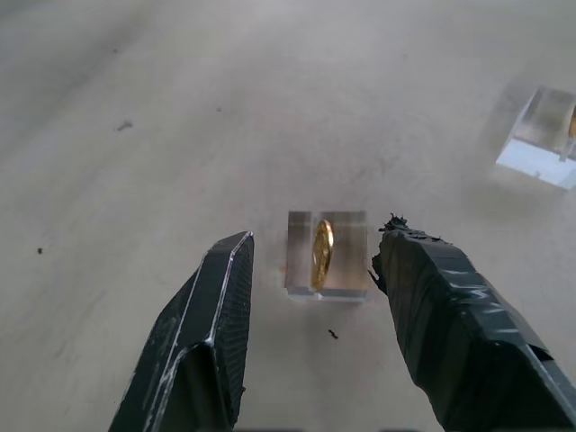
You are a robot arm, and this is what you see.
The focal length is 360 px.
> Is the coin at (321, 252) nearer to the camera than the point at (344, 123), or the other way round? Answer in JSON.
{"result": "coin at (321, 252)"}
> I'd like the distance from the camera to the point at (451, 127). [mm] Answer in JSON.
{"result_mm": 156}
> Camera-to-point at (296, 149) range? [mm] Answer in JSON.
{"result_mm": 160}
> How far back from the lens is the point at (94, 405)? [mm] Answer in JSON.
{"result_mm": 114}
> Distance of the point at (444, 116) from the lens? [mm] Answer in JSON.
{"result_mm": 160}
